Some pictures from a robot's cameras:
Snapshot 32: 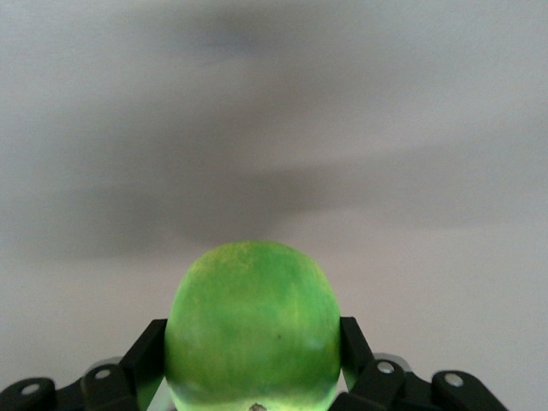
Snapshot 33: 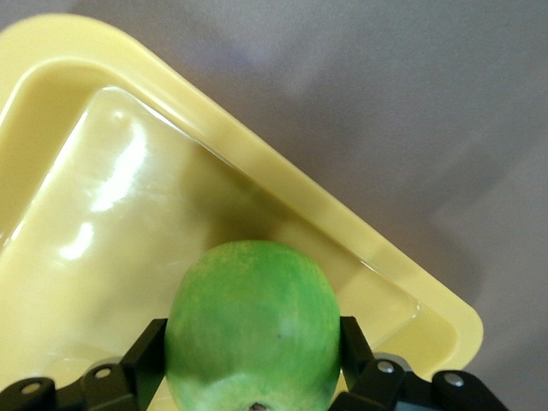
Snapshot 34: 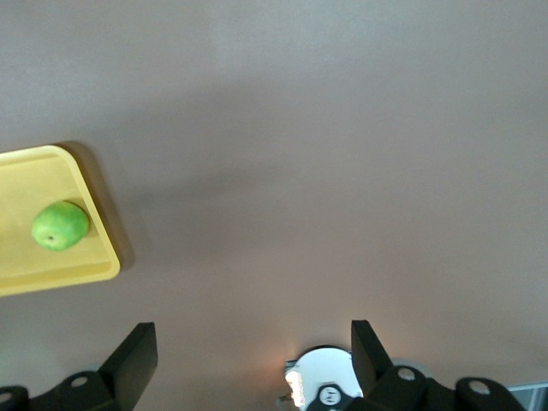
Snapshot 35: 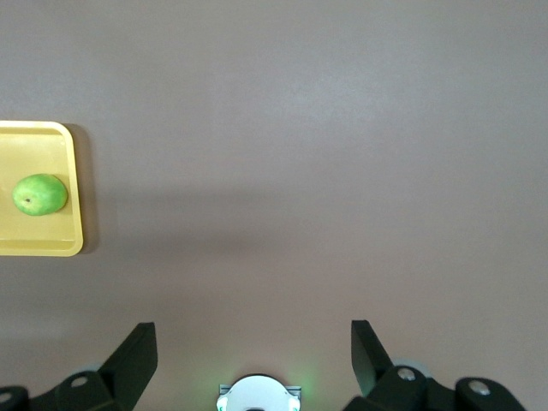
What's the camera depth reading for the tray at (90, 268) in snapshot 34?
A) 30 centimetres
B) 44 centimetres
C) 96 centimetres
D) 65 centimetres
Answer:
D
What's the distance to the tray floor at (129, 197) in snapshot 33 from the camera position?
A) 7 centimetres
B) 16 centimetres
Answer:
B
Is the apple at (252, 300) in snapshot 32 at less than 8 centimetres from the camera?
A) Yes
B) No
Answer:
B
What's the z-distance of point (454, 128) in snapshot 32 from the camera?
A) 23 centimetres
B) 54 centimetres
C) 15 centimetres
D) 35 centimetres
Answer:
A
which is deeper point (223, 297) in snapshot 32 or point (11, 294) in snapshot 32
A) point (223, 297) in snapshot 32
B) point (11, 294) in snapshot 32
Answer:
B
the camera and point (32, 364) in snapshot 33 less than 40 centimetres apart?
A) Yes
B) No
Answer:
A
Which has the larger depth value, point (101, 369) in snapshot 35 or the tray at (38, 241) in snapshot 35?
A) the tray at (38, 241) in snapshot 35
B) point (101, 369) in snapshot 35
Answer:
A
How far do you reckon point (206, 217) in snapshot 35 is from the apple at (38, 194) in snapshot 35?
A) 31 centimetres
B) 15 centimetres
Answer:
A
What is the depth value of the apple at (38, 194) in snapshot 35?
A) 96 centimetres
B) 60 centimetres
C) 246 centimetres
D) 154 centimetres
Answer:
B
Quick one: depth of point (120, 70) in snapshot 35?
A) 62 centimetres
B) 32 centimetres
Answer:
A
